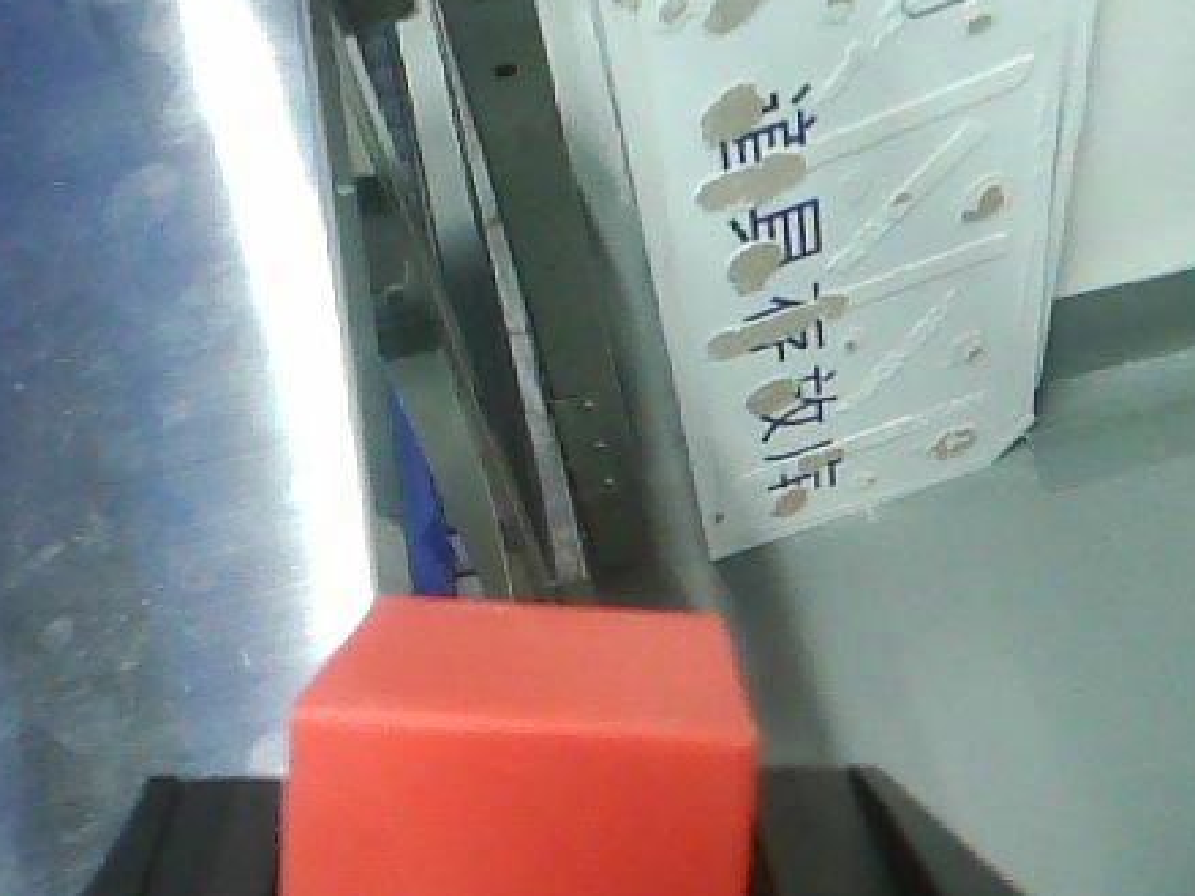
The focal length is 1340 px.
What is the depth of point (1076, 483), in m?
1.189
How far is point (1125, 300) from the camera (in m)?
1.140
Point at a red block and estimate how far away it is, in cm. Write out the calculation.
Position in the image: (521, 818)
Edge pixels: (284, 860), (743, 895)
Size in the image = sqrt((743 - 284)^2 + (895 - 860)^2) = 460 px
Physical size: about 3.2 cm
Depth = focal length * physical size / size in the image = 1340 * 3.2 / 460 = 9.3 cm
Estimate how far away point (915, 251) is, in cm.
98.7
